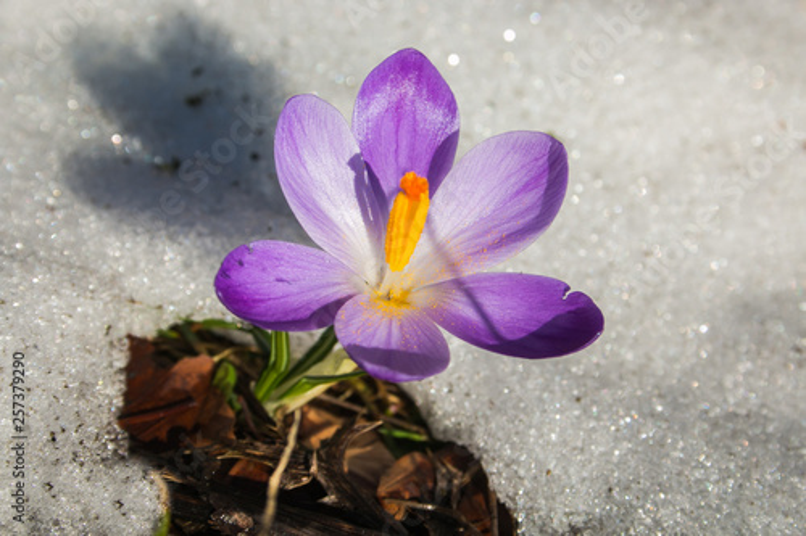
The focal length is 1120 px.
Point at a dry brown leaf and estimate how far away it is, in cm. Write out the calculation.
Pixel: (173, 398)
Edge pixels: (126, 374), (232, 433)
Size in the image = sqrt((232 - 126)**2 + (433 - 374)**2) = 121 px
Physical size ~ 2.5 cm
Distance = focal length * physical size / size in the image = 1120 * 2.5 / 121 = 23.1 cm
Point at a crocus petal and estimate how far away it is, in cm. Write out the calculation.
Pixel: (328, 182)
Edge pixels: (292, 98), (366, 274)
Size in the image = sqrt((366 - 292)**2 + (274 - 98)**2) = 191 px
Physical size ~ 3.6 cm
Distance = focal length * physical size / size in the image = 1120 * 3.6 / 191 = 21.1 cm
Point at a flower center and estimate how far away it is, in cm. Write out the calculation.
Pixel: (407, 221)
Edge pixels: (394, 271), (416, 174)
Size in the image = sqrt((416 - 394)**2 + (271 - 174)**2) = 99 px
Physical size ~ 1.8 cm
Distance = focal length * physical size / size in the image = 1120 * 1.8 / 99 = 20.4 cm
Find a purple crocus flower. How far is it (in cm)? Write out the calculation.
Pixel: (410, 232)
Edge pixels: (281, 184), (600, 313)
Size in the image = sqrt((600 - 281)**2 + (313 - 184)**2) = 344 px
Physical size ~ 6.5 cm
Distance = focal length * physical size / size in the image = 1120 * 6.5 / 344 = 21.2 cm
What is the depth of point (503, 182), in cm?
21.4
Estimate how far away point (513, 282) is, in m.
0.207
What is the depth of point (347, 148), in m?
0.214
